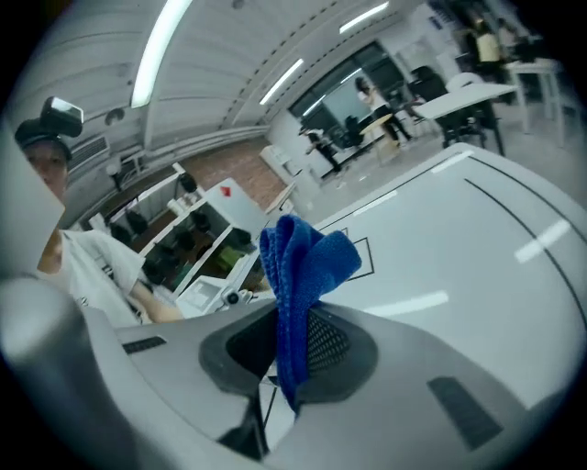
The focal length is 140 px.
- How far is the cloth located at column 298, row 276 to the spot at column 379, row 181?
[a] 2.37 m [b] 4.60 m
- a
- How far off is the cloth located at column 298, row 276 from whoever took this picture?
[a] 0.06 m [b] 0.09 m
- b
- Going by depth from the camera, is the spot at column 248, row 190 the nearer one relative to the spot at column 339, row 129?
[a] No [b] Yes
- b
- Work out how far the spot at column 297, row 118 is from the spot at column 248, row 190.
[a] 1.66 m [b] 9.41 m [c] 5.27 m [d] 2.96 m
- d
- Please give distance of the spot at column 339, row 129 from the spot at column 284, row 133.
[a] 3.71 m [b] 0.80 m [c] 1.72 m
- c
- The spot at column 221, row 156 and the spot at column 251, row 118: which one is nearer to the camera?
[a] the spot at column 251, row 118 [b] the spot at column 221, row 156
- b
